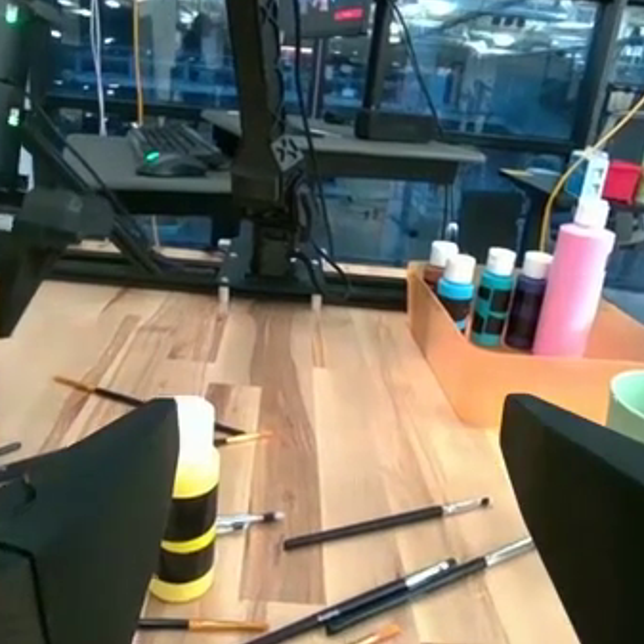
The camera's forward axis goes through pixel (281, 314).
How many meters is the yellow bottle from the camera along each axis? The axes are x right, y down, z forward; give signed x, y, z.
(-0.054, 0.131, 0.298)

